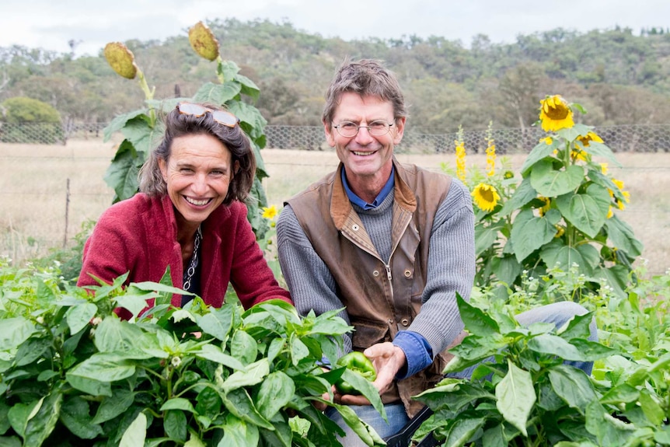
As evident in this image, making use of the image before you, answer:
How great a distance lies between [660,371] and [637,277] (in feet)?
8.54

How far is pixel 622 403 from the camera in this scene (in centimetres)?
151

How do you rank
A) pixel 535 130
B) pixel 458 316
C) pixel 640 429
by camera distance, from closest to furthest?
pixel 640 429 → pixel 458 316 → pixel 535 130

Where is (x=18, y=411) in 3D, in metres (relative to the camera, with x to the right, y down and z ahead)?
(-0.61, 0.36, 1.43)

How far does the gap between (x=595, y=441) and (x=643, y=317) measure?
1669mm

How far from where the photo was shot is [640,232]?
8531 mm

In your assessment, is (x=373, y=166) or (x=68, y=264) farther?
(x=68, y=264)

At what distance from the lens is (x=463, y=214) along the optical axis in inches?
97.7

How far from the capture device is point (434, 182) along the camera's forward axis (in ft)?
8.27

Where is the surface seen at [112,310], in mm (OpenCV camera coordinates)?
(-450, 176, 1494)

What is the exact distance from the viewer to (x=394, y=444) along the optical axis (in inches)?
83.7

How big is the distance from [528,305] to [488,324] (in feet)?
6.34

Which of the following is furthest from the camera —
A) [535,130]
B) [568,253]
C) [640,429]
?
[535,130]

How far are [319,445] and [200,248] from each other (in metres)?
1.11

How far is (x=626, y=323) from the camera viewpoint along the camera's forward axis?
3.09 metres

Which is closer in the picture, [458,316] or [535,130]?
[458,316]

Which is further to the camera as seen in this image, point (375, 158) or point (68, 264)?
point (68, 264)

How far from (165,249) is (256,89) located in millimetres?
2046

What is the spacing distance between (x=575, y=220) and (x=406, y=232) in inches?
72.4

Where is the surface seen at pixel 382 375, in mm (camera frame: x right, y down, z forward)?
(133, 425, 2061)

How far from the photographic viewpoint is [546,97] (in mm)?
3906

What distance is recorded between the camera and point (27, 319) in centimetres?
146

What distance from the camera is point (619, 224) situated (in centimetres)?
425
